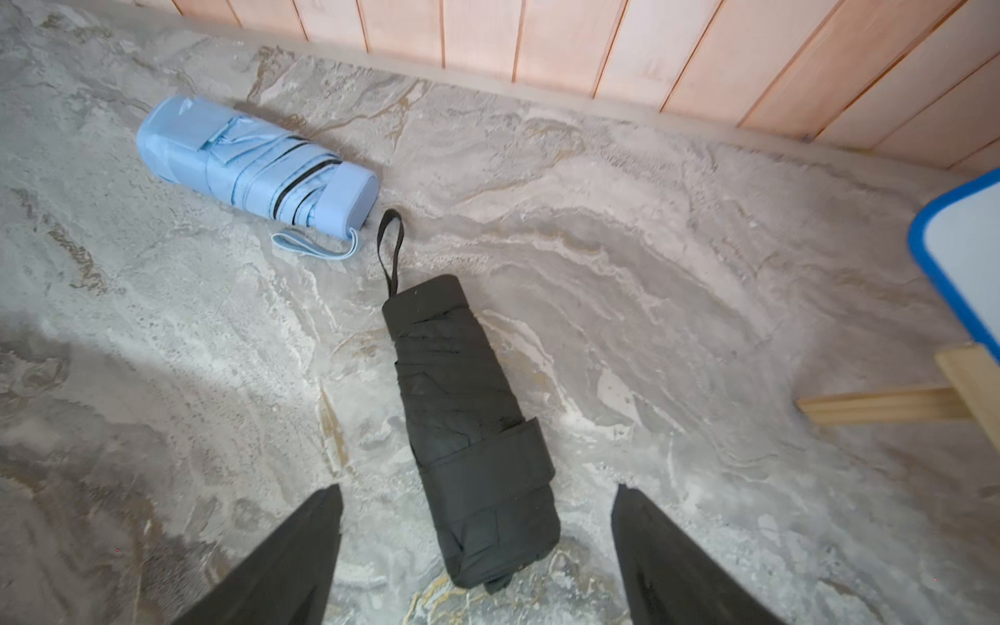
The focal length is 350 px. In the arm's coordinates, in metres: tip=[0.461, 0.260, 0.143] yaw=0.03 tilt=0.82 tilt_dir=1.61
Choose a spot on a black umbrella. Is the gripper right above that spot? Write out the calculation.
Black umbrella: pixel (484, 463)
Spot straight below the gripper: (483, 479)
Offset right in the picture: about 0.001 m
Offset up in the picture: about 0.007 m
Picture right, in the arm's axes = (cos(yaw), sin(yaw)) = (cos(0.03), sin(0.03)) = (1.000, 0.030)
Picture up, in the arm's axes = (-sin(yaw), cos(yaw)) = (-0.030, 1.000)
Move = offset right * picture right + offset up * picture up = 0.001 * (1.000, 0.030) + 0.007 * (-0.030, 1.000) = (0.001, 0.007) m
New position = tip + move = (0.461, 0.260) + (0.001, 0.007) = (0.462, 0.267) m
Distance to move = sqrt(0.001^2 + 0.007^2) = 0.007 m
Lined up (within 0.02 m)? 0.007 < 0.02, so yes
